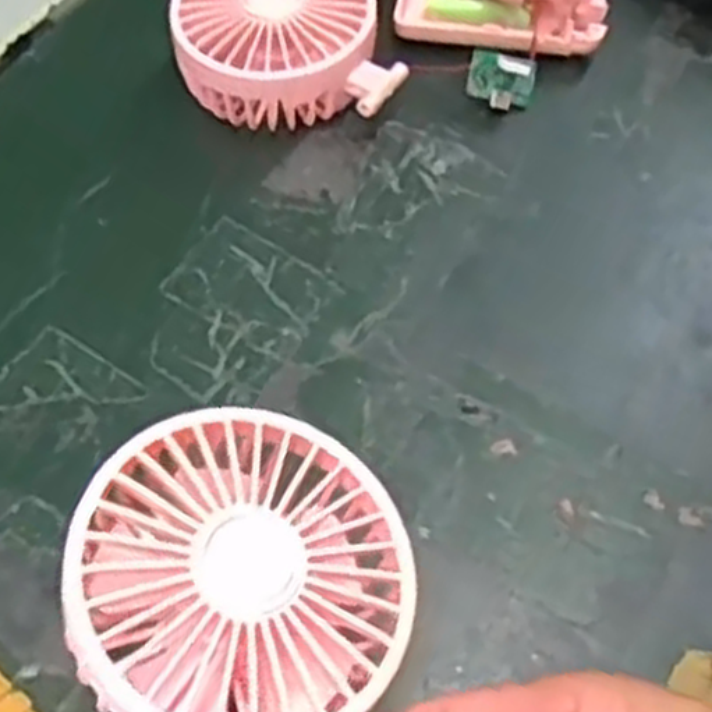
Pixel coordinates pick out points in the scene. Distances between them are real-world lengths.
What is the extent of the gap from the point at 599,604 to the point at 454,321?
0.387 feet

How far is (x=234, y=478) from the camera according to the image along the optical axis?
0.292 m

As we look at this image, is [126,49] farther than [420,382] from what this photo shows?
Yes

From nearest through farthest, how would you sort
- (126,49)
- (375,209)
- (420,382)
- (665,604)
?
(665,604) < (420,382) < (375,209) < (126,49)

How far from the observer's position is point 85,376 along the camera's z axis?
41.7 cm

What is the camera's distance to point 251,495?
292 mm

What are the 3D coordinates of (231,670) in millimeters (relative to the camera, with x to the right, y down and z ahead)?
(-30, 75, 269)

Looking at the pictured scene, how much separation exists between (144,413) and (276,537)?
0.139 metres

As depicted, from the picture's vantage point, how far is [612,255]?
44.8 cm

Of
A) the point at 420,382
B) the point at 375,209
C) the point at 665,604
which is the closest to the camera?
the point at 665,604

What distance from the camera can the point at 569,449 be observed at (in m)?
0.406

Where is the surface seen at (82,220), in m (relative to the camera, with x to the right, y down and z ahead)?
(-0.114, -0.057, 0.458)

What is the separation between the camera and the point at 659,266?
446mm

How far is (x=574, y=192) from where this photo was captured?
46.5cm

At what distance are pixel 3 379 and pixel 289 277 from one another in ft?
0.383

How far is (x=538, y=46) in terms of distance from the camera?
497 mm

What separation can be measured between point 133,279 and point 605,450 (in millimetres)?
193

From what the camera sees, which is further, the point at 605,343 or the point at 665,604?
the point at 605,343

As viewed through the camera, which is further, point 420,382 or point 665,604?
point 420,382

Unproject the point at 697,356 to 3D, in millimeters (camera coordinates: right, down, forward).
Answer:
(127, 0, 422)

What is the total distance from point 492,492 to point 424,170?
15.0 cm

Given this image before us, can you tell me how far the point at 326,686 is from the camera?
274 millimetres

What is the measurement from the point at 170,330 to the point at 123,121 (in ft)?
0.381
